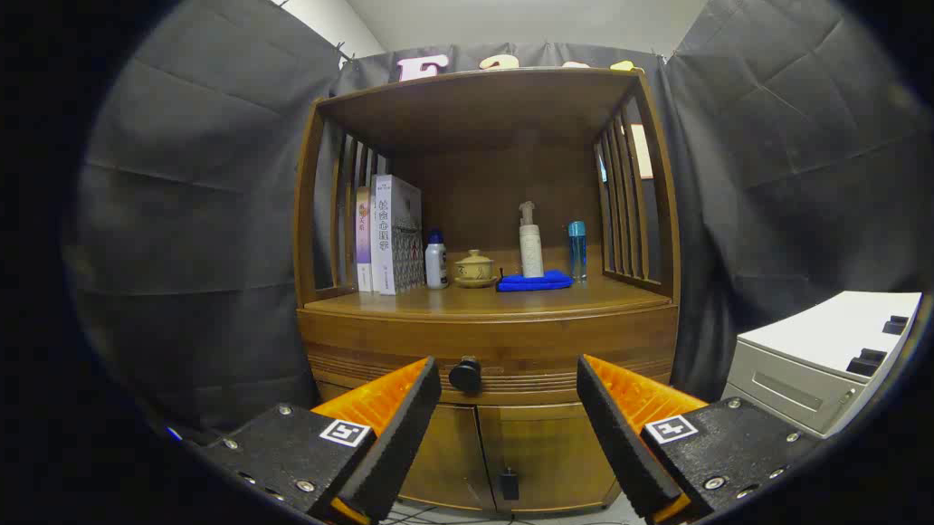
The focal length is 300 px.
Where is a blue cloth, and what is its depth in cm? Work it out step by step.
Location: (555, 281)
Edges: (498, 283), (571, 278)
Span in pixels = √((571 - 498)² + (283 - 278)²) = 73 px
Physical span ≈ 15.3 cm
Depth = focal length · physical span / span in pixels = 300 · 15.3 / 73 = 62.9 cm
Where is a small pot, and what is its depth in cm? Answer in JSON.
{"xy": [474, 267], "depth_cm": 68.9}
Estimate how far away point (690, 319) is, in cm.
120.0
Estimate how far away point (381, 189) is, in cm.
54.7
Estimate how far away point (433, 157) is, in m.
0.77
